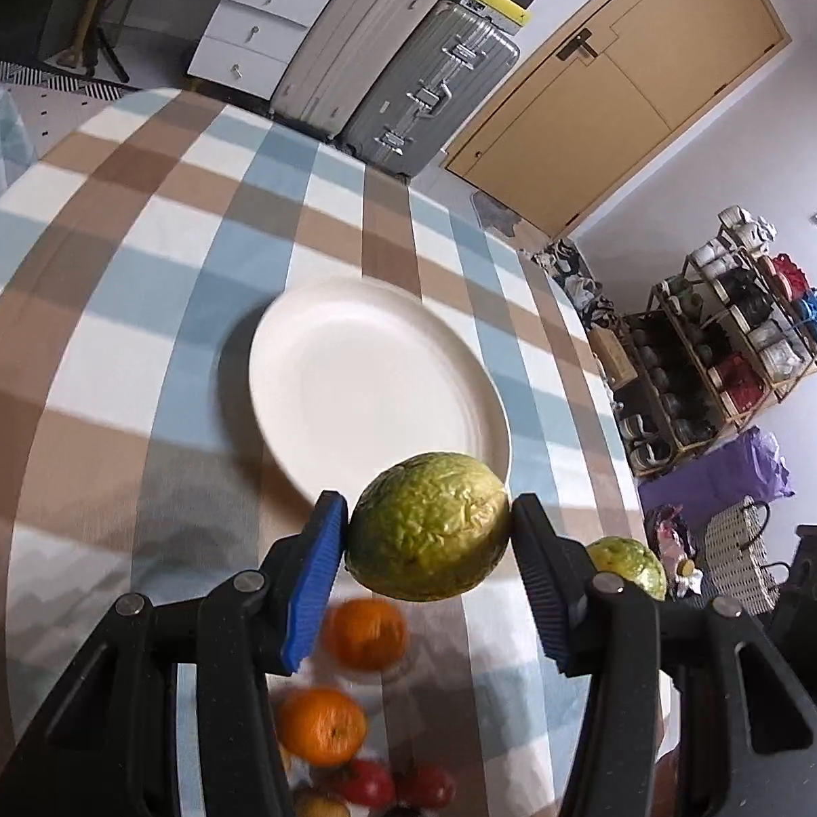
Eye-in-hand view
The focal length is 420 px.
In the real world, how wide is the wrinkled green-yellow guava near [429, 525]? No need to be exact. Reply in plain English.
For the wrinkled green-yellow guava near [429, 525], the width is 4 centimetres.
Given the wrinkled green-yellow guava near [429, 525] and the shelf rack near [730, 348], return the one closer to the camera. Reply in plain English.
Of the wrinkled green-yellow guava near [429, 525] and the shelf rack near [730, 348], the shallower in depth is the wrinkled green-yellow guava.
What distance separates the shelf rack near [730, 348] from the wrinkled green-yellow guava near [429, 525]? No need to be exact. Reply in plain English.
Taking depth into account, the shelf rack near [730, 348] and the wrinkled green-yellow guava near [429, 525] are 171 centimetres apart.
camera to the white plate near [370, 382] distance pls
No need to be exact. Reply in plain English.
From the look of it, the white plate near [370, 382] is 29 centimetres from the camera.
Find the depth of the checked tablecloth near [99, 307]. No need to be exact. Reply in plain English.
From the viewpoint of this photo, the checked tablecloth near [99, 307] is 19 centimetres away.
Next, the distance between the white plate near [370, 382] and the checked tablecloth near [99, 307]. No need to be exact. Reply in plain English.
distance from the white plate near [370, 382] to the checked tablecloth near [99, 307] is roughly 19 centimetres
